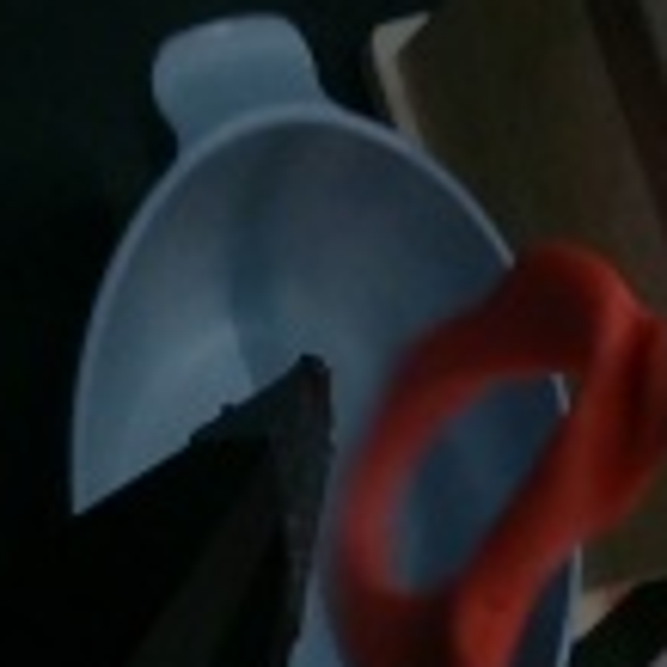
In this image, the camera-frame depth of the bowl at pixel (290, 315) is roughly 0.246 meters.
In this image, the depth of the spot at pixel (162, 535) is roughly 0.098 meters.
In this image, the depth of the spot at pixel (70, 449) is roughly 0.167 meters.
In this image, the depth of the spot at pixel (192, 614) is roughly 0.092 meters.
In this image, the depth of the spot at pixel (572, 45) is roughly 0.225 meters.
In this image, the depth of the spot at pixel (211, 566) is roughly 0.096 meters.
